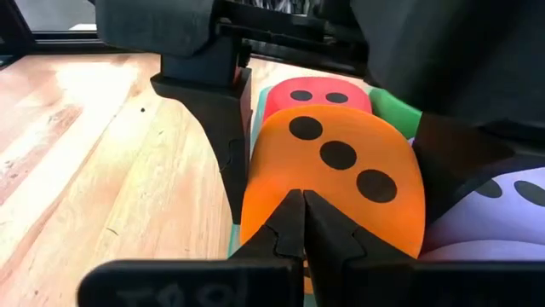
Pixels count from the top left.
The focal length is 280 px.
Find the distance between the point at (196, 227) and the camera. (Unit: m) Roughly 0.182 m.
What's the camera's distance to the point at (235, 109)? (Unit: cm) The depth is 9.8 cm.
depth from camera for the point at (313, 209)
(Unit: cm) It's roughly 8.8 cm from the lens.
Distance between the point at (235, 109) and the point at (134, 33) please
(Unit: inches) About 1.5 in, straight-line.
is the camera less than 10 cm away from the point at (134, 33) Yes.
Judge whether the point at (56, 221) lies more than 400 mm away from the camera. No.
